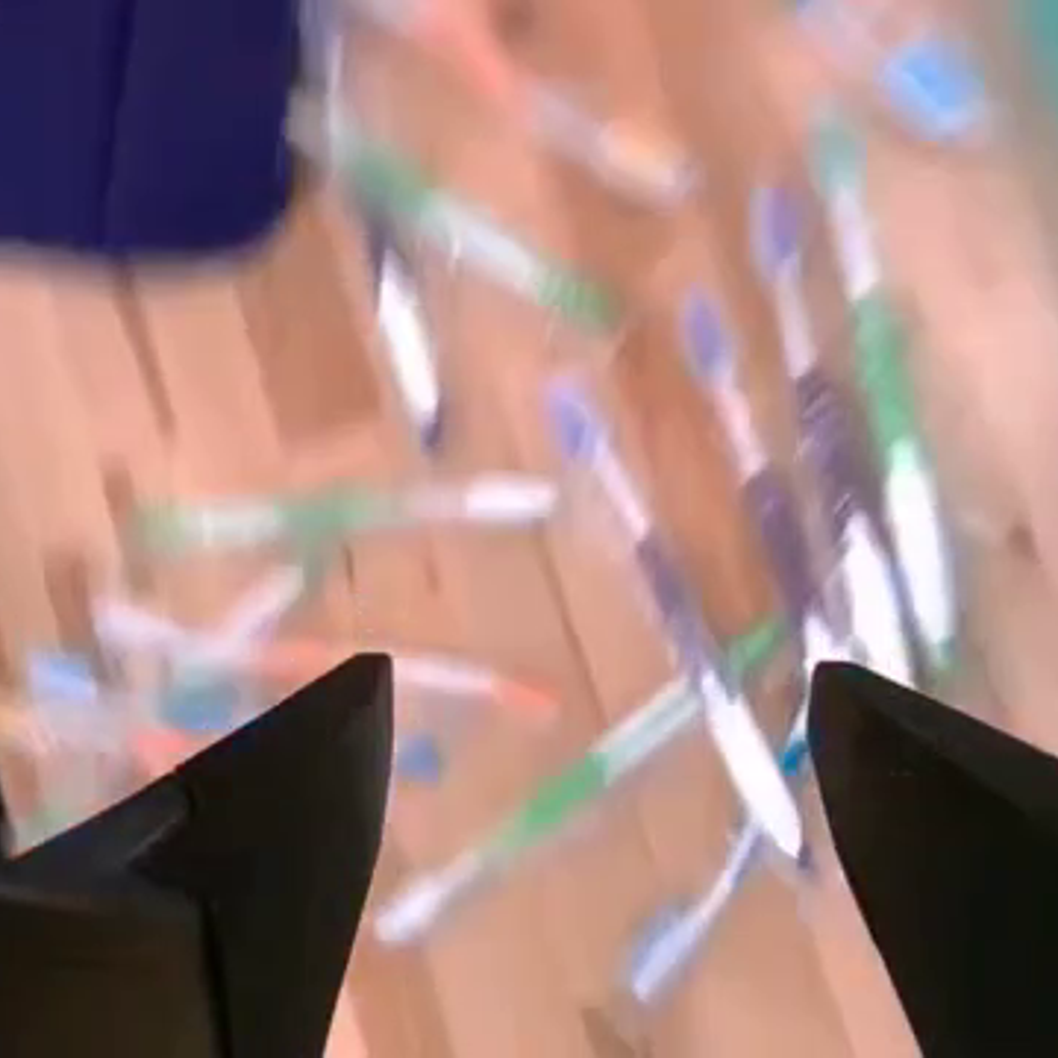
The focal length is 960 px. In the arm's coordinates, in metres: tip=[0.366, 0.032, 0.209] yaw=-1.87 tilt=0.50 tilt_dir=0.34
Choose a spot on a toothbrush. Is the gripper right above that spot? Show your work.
Toothbrush: pixel (753, 768)
Where the gripper would land: (750, 609)
Error right in the image: about 0.001 m
Error up in the image: about -0.052 m
Image right, in the arm's axes = (cos(yaw), sin(yaw)) = (cos(-1.87), sin(-1.87)) = (-0.295, -0.956)
Image up, in the arm's axes = (-sin(yaw), cos(yaw)) = (0.956, -0.295)
Move = error right * image right + error up * image up = 0.001 * (-0.295, -0.956) + (-0.052) * (0.956, -0.295) = (-0.050, 0.014) m
Target = tip + move = (0.366, 0.032) + (-0.050, 0.014) = (0.316, 0.046) m
Length of the move = sqrt((-0.050)^2 + 0.014^2) = 0.052 m
Lined up (within 0.02 m)? 0.052 >= 0.02, so no
